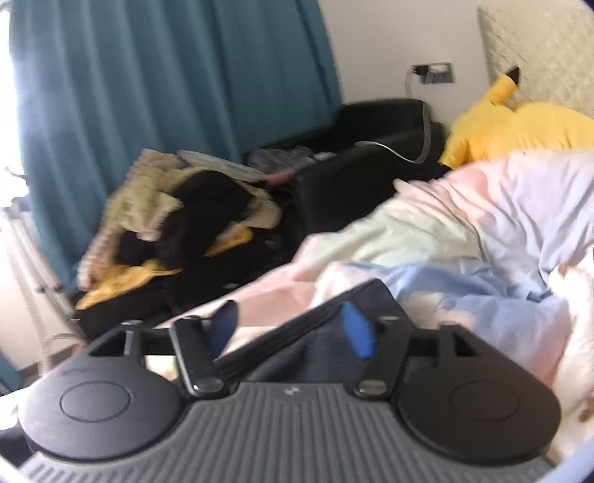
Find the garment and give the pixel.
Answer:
(316, 334)

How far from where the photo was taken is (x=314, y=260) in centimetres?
35.3

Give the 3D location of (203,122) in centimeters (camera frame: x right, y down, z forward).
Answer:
(-40.4, -54.1, 115.9)

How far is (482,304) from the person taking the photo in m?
0.169

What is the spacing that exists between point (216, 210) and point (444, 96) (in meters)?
0.982

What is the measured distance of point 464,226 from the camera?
32.4cm

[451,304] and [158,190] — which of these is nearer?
[451,304]

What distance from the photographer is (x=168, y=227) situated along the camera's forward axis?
783 millimetres

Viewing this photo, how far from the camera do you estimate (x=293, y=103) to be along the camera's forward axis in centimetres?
133.1

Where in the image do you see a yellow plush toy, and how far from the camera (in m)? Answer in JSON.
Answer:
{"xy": [516, 123], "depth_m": 0.348}

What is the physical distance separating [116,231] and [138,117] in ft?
1.722

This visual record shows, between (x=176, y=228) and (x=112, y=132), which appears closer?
(x=176, y=228)

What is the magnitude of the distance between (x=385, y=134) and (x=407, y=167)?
0.368 meters

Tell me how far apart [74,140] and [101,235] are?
482mm

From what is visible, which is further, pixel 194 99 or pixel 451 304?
pixel 194 99

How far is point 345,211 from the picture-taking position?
79.5cm

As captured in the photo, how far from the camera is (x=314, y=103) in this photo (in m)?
1.385

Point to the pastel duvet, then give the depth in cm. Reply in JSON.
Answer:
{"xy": [463, 237], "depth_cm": 29.2}

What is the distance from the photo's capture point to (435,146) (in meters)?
0.894

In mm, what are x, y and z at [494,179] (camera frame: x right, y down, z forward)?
(310, -91, 331)
